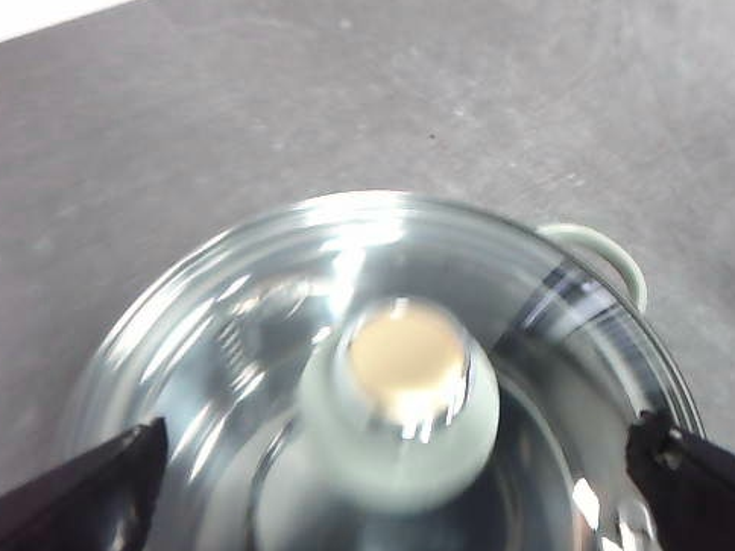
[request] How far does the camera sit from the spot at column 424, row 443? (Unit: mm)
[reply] 226 millimeters
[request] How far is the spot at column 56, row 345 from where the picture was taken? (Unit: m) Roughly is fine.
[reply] 0.44 meters
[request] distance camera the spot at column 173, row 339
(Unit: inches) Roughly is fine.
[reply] 11 inches
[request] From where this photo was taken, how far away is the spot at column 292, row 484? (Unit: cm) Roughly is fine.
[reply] 37 centimeters
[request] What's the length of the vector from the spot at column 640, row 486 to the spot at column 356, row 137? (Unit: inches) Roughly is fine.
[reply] 18 inches
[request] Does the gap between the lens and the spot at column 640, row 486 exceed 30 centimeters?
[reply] no
